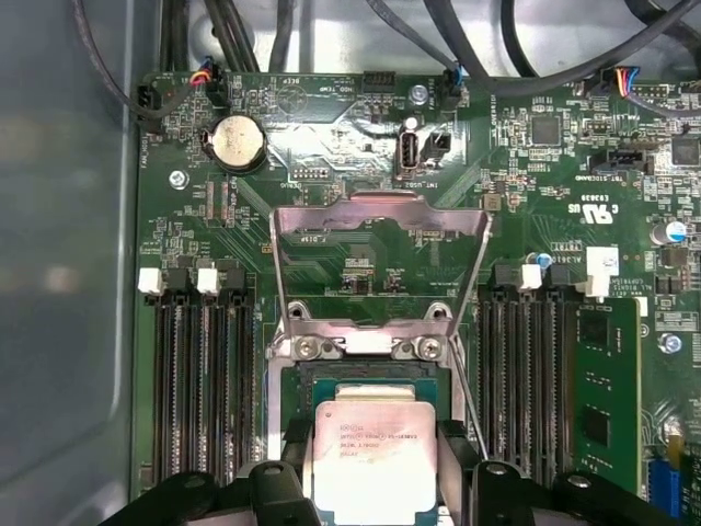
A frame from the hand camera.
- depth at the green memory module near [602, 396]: 149 mm
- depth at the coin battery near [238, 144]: 166 mm
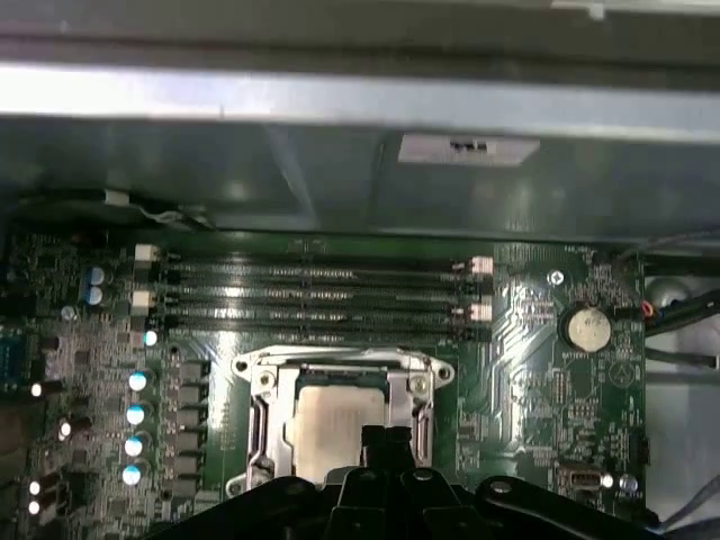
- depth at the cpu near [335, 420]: 198 mm
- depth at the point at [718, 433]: 221 mm
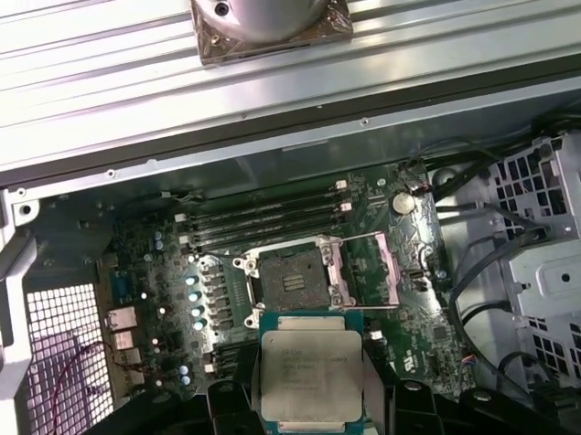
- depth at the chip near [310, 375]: 153 mm
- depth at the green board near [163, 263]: 336 mm
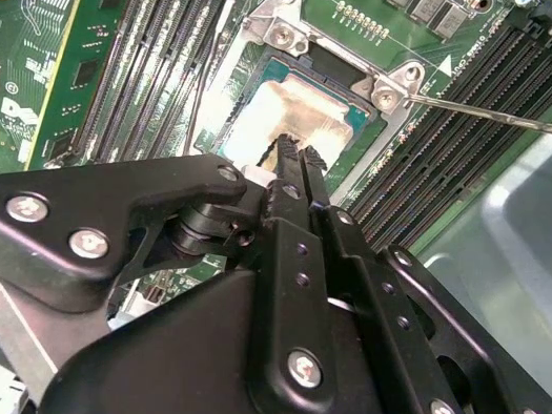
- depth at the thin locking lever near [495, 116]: 118 mm
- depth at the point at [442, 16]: 145 mm
